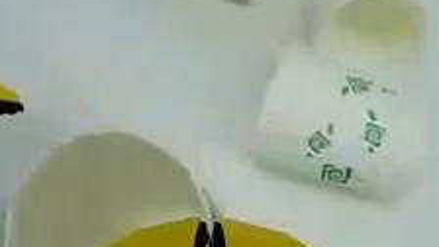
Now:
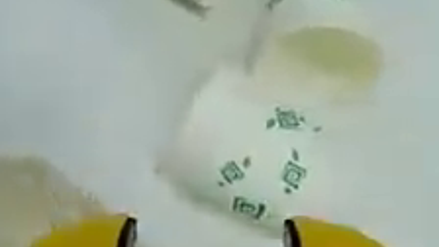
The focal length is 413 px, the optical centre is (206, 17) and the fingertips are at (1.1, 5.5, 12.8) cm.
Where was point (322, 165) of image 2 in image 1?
[397, 122]
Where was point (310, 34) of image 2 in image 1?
[361, 4]
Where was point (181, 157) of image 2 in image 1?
[268, 137]
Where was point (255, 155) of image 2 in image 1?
[337, 122]
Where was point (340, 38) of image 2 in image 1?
[387, 4]
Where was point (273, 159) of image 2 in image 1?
[353, 123]
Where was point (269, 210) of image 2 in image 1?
[356, 172]
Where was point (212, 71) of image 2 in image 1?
[276, 54]
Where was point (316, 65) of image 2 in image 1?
[368, 33]
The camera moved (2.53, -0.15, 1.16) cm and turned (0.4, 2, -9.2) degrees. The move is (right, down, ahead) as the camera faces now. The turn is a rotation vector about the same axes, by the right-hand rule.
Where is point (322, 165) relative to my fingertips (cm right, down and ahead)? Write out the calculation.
Same point in image 1: (397, 122)
Lens distortion: too large to triangulate
Depth by eye: about 17.2 cm
Right of the camera: about 5.2 cm
Down from the camera: about 6.7 cm
Offset = (right, down, depth) - fingertips = (5.2, 6.7, 17.2) - (1.1, 5.5, 12.8) = (4.1, 1.2, 4.4) cm
Would the fingertips close on that exact spot? no
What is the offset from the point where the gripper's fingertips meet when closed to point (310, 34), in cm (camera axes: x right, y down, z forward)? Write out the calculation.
Same point in image 1: (361, 4)
Lens distortion: too large to triangulate
Depth by eye: about 21.1 cm
Right of the camera: about 5.5 cm
Down from the camera: about 0.9 cm
Offset = (right, down, depth) - fingertips = (5.5, 0.9, 21.1) - (1.1, 5.5, 12.8) = (4.4, -4.6, 8.3) cm
Would the fingertips close on that exact spot? no
